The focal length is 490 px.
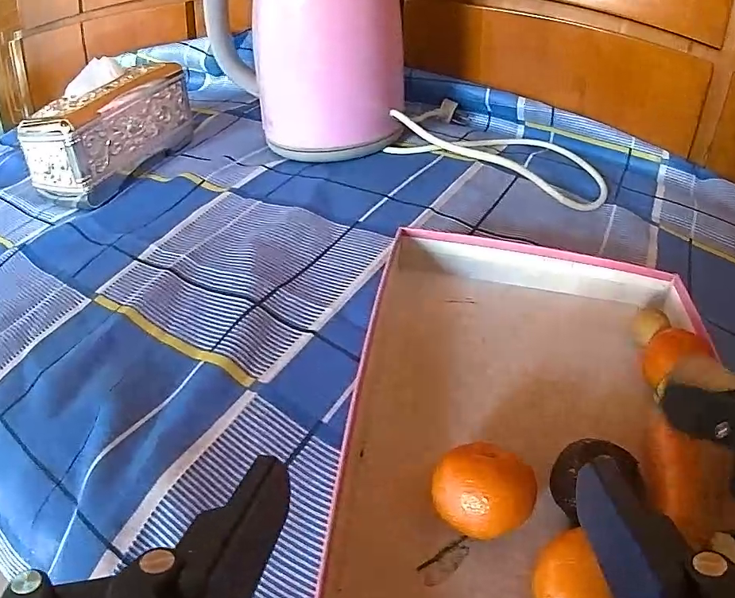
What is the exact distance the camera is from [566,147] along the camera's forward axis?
489 mm

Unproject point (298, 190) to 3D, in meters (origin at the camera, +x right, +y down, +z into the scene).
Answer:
(-0.059, -0.091, 0.404)

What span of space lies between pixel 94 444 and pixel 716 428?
10.68 inches

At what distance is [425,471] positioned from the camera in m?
0.20

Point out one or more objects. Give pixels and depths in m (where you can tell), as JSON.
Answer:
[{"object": "silver tissue box", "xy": [106, 126], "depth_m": 0.400}, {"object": "blue checked cloth", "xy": [117, 295], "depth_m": 0.309}, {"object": "pink kettle", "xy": [329, 33], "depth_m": 0.379}, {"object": "white cord", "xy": [514, 160]}, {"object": "orange", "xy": [483, 489], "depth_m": 0.161}, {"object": "small pale fruit", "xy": [649, 322], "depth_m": 0.250}]

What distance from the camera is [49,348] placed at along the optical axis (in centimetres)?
26.8

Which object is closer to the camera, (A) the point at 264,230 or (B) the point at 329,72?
(A) the point at 264,230

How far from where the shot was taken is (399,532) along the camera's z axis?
0.18 m

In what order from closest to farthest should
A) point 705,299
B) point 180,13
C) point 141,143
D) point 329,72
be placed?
point 705,299 < point 329,72 < point 141,143 < point 180,13

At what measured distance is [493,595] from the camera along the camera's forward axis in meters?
0.16

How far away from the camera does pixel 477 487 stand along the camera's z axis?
0.530 ft

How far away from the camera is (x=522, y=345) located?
0.848ft

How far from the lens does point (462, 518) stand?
16.1cm

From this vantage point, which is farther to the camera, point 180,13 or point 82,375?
point 180,13

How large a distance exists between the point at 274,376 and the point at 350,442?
0.256ft

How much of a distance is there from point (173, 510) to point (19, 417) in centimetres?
12.8

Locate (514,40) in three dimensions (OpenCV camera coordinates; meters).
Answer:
(0.156, -0.297, 0.481)

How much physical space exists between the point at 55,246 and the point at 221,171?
0.17 metres
